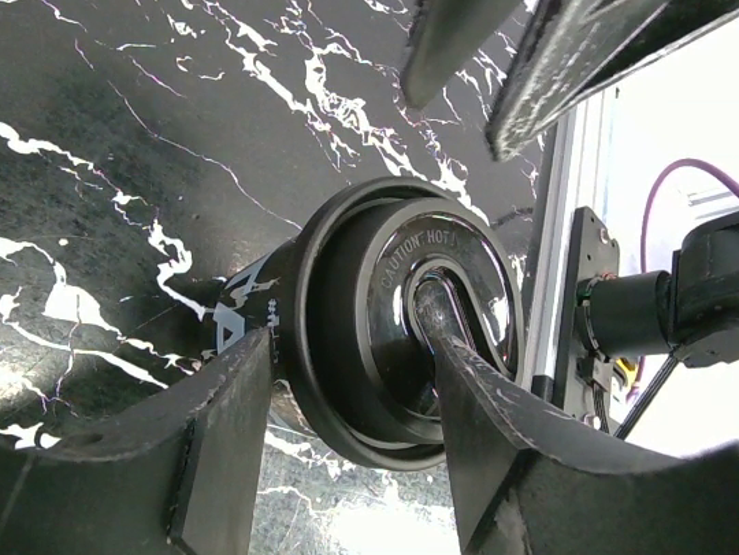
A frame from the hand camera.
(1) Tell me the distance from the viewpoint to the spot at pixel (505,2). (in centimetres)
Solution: 16.4 centimetres
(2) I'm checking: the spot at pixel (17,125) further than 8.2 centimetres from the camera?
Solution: Yes
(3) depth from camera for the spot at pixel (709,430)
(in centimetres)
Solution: 60.7 centimetres
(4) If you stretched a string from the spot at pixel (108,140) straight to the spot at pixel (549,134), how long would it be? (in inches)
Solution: 14.9 inches
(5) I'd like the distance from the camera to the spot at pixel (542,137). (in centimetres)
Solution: 46.1 centimetres
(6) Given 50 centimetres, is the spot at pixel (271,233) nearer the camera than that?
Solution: Yes
